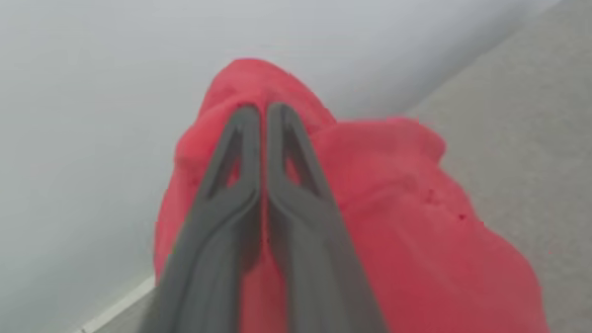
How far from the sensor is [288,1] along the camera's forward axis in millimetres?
394

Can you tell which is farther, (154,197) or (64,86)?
(154,197)

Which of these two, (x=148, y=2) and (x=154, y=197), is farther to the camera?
(x=154, y=197)

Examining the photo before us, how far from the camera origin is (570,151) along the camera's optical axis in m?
0.363

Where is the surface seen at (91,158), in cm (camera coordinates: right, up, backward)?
(-16.0, 0.7, -38.9)

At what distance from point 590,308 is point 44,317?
442mm

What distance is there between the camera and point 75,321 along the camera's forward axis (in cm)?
50.3

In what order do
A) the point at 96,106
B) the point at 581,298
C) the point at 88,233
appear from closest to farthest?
the point at 581,298 → the point at 96,106 → the point at 88,233

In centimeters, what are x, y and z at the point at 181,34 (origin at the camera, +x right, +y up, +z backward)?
(-8.6, 9.8, -35.9)

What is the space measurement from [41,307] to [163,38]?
281mm

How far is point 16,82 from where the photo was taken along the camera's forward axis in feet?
1.035

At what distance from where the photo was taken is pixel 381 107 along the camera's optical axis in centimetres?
56.5

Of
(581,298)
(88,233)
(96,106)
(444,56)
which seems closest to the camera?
(581,298)

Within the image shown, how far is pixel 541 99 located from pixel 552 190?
3.83 inches

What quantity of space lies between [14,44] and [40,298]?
0.839 feet

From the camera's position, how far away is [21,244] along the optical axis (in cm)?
40.7

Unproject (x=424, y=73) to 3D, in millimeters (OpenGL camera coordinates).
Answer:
(149, 108, -570)

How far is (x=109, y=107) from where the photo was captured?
1.206 ft

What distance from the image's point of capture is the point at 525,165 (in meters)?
0.361

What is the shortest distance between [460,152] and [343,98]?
167 millimetres

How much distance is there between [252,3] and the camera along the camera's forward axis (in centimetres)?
37.5

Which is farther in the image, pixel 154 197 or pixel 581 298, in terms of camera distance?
pixel 154 197

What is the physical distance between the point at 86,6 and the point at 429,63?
1.270 ft
